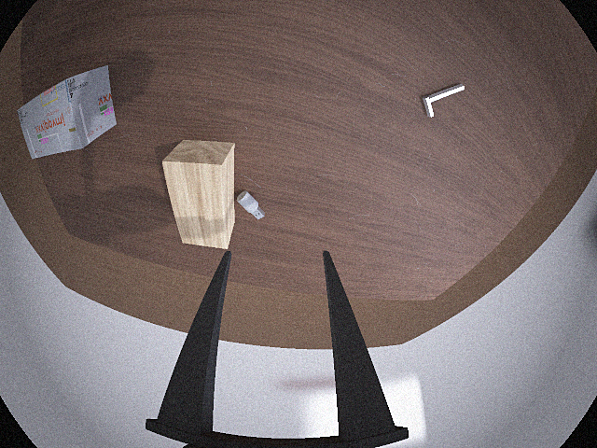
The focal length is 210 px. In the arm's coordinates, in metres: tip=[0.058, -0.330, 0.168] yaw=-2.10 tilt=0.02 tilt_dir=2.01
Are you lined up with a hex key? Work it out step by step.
Hex key: pixel (439, 95)
Spot straight below the gripper: (281, 185)
Gap right in the image ≈ 0.125 m
Gap up in the image ≈ 0.097 m
Image right, in the arm's axes = (cos(yaw), sin(yaw)) = (cos(-2.10), sin(-2.10)) = (-0.505, -0.863)
Image up, in the arm's axes = (-sin(yaw), cos(yaw)) = (0.863, -0.505)
Move = gap right × image right + gap up × image up = 0.125 × (-0.505, -0.863) + 0.097 × (0.863, -0.505) = (0.021, -0.157) m
New position = tip + move = (0.058, -0.330) + (0.021, -0.157) = (0.079, -0.487) m
Distance to move = √(0.021² + (-0.157)²) = 0.158 m
Lined up (within 0.02 m)? 0.158 ≥ 0.02, so no
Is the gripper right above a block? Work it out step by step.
Block: pixel (202, 191)
Spot straight below the gripper: (281, 185)
Gap right in the image ≈ -0.057 m
Gap up in the image ≈ 0.021 m, after correcting for the viewing angle (in raw pixels, the point is below the landing spot)
Image right, in the arm's axes = (cos(yaw), sin(yaw)) = (cos(-2.10), sin(-2.10)) = (-0.505, -0.863)
Image up, in the arm's axes = (-sin(yaw), cos(yaw)) = (0.863, -0.505)
Move = gap right × image right + gap up × image up = -0.057 × (-0.505, -0.863) + 0.021 × (0.863, -0.505) = (0.047, 0.039) m
New position = tip + move = (0.058, -0.330) + (0.047, 0.039) = (0.105, -0.291) m
Distance to move = √(0.047² + 0.039²) = 0.061 m
Lined up (within 0.02 m)? 0.061 ≥ 0.02, so no
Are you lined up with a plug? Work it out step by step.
Plug: pixel (250, 204)
Spot straight below the gripper: (281, 185)
Gap right in the image ≈ -0.028 m
Gap up in the image ≈ -0.013 m
Image right, in the arm's axes = (cos(yaw), sin(yaw)) = (cos(-2.10), sin(-2.10)) = (-0.505, -0.863)
Image up, in the arm's axes = (-sin(yaw), cos(yaw)) = (0.863, -0.505)
Move = gap right × image right + gap up × image up = -0.028 × (-0.505, -0.863) + (-0.013) × (0.863, -0.505) = (0.003, 0.031) m
New position = tip + move = (0.058, -0.330) + (0.003, 0.031) = (0.061, -0.299) m
Distance to move = √(0.003² + 0.031²) = 0.031 m
Lined up (within 0.02 m)? 0.031 ≥ 0.02, so no
